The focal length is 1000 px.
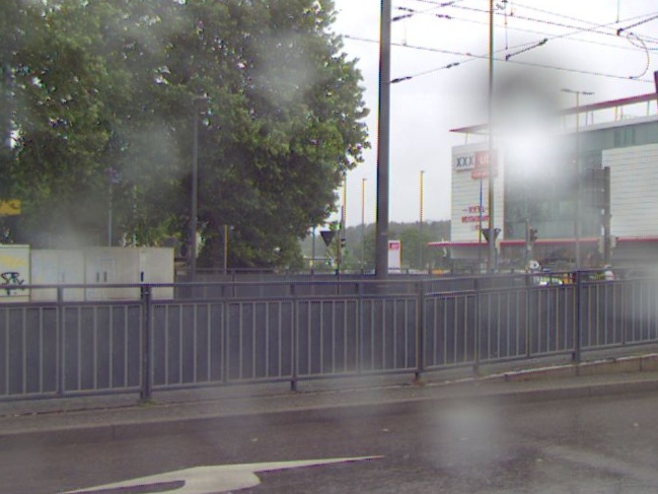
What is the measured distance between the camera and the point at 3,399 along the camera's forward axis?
25.3 feet

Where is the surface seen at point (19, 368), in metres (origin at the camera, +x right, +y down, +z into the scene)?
(-2.38, 0.90, 7.64)

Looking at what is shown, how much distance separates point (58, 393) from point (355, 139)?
123 ft

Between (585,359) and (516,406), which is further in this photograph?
(585,359)

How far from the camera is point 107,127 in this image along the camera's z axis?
121ft

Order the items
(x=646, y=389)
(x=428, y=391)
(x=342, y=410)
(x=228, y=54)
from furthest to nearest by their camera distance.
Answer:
(x=228, y=54) → (x=646, y=389) → (x=428, y=391) → (x=342, y=410)

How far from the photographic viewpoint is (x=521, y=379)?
9.86 metres

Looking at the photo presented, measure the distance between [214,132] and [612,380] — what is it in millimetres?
30063

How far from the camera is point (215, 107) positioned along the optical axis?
38.6m

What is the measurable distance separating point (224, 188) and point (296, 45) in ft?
24.5

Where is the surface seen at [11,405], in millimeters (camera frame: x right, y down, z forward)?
(-2426, 1161, 7564)

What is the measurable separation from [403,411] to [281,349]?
1201 millimetres

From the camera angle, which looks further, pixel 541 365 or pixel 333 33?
pixel 333 33

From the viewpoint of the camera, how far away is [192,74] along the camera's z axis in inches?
1535

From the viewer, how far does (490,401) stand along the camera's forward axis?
30.4ft

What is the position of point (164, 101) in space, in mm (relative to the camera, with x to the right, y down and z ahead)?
(-6558, -5558, 39587)

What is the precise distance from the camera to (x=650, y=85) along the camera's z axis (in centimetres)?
1434

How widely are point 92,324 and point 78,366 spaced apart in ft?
1.12

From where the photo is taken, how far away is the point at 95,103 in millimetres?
37150

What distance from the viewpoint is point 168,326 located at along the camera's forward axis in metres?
8.34

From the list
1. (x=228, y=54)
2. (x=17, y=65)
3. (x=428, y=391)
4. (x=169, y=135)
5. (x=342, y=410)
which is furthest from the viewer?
(x=169, y=135)

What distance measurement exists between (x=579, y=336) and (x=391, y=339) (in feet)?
8.41

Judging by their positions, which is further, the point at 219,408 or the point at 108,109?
the point at 108,109
